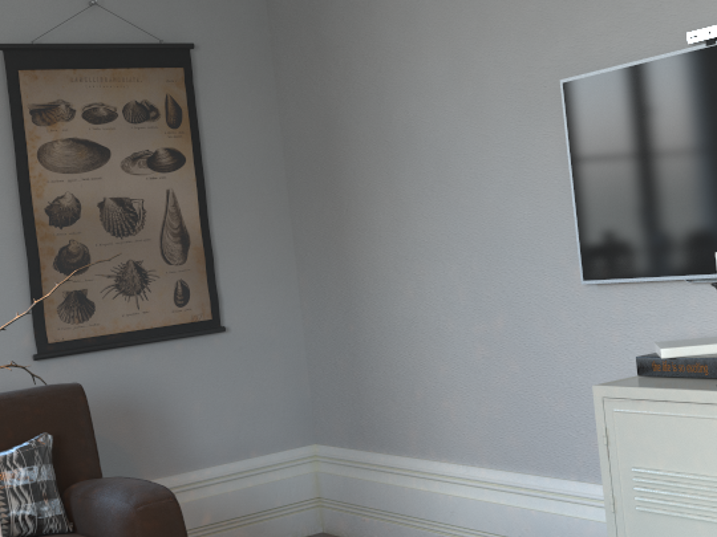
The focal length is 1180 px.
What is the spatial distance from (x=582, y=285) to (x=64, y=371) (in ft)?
6.17

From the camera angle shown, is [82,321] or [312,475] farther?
[312,475]

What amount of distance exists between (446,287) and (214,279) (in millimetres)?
990

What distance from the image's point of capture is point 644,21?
3.31 m

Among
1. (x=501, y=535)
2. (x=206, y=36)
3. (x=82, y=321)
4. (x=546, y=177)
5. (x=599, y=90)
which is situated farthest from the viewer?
(x=206, y=36)

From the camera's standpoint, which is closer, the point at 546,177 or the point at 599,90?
the point at 599,90

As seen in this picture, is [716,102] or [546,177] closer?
[716,102]

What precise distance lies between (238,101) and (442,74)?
3.45 ft

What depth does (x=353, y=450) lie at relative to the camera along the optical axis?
4629 millimetres

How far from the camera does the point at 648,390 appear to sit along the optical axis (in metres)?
2.76

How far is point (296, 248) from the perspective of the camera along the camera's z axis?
4825 mm

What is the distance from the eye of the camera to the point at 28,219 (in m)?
4.14

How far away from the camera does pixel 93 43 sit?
4.36m

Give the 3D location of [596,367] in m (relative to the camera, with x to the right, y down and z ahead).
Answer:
(0.71, 0.30, 3.58)

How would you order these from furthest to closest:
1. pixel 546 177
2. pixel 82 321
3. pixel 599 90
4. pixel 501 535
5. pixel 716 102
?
1. pixel 82 321
2. pixel 501 535
3. pixel 546 177
4. pixel 599 90
5. pixel 716 102

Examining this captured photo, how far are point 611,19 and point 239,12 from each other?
1.83 meters

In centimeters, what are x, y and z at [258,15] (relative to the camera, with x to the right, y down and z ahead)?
(-41, -103, 479)

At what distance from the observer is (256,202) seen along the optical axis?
4748 mm

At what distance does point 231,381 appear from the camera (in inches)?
183

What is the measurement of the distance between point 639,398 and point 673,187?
72 centimetres

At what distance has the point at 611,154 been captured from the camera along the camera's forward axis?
11.2 feet

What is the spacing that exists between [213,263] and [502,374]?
1.28 metres

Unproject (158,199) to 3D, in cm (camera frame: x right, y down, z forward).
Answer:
(-76, -26, 444)
